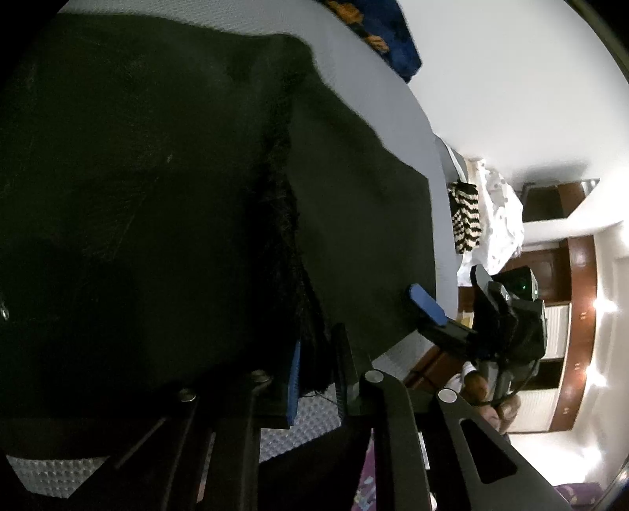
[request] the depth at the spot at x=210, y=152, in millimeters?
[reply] Depth: 98 millimeters.
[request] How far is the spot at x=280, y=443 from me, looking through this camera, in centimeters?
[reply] Looks like 12.6 centimeters.
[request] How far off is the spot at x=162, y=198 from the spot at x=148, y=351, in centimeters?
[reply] About 6.1 centimeters.
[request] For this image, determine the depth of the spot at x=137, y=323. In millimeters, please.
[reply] 71 millimeters or so.
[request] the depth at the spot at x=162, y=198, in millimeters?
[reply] Looks like 82 millimeters.
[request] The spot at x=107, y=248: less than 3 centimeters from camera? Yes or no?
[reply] No
